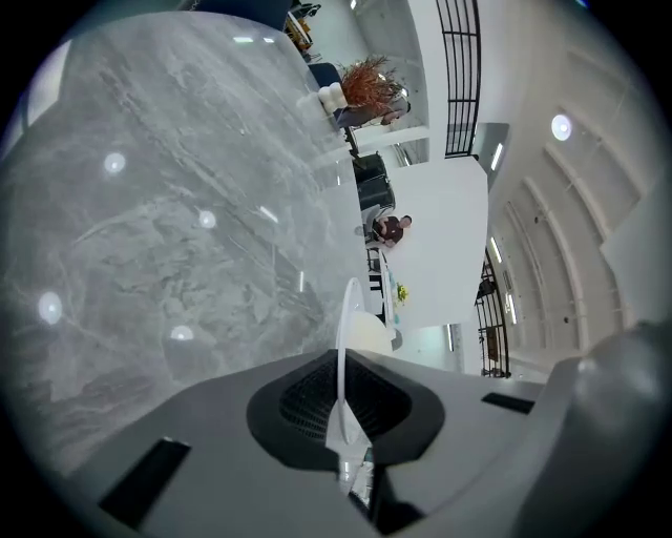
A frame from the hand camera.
(1) Quick sanity check: the surface at x=460, y=328 more than 7 m out from the camera? Reply YES or NO.
Solution: NO
(2) Quick sanity check: the surface at x=424, y=193 more than 6 m out from the camera? Reply YES or NO.
Solution: NO
(3) Quick sanity check: the surface at x=357, y=160 more than 5 m out from the camera? Reply YES or NO.
Solution: NO
(4) Quick sanity check: the surface at x=287, y=194 more than 0.36 m out from the camera? Reply YES or NO.
Solution: NO
(5) Quick sanity check: the surface at x=448, y=314 more than 6 m out from the camera? Reply YES or NO.
Solution: NO
